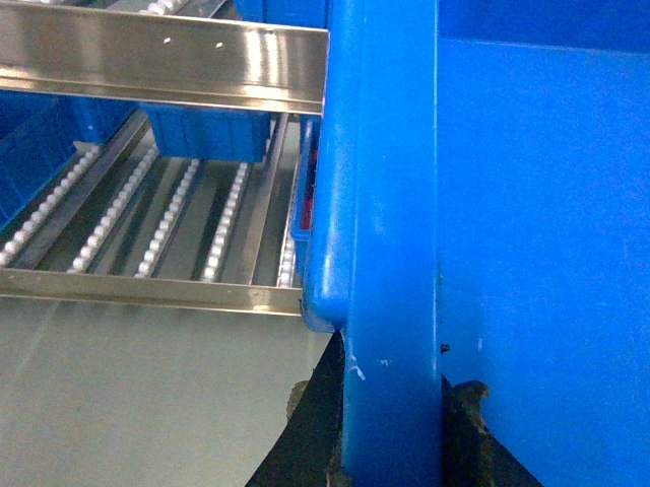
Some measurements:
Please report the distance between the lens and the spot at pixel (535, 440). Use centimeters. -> 20.4 cm.
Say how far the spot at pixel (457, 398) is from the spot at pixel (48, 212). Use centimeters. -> 117.0 cm.
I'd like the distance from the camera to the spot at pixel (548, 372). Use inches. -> 8.4 in.
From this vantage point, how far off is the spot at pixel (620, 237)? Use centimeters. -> 24.1 cm.
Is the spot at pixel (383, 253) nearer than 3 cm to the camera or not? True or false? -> False.
